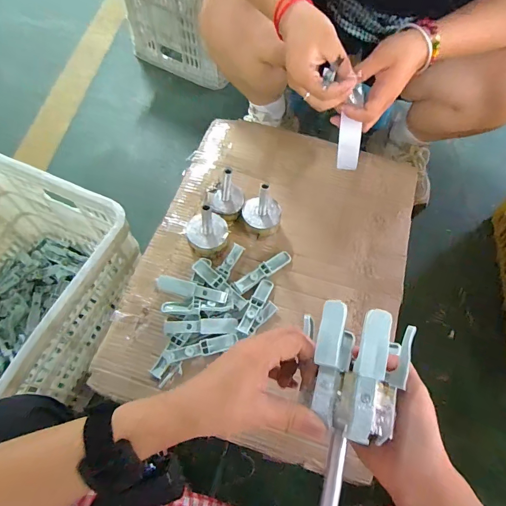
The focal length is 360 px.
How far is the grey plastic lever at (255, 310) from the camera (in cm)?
52.6
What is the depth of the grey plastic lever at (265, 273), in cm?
55.3
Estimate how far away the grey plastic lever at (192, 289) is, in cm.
51.0
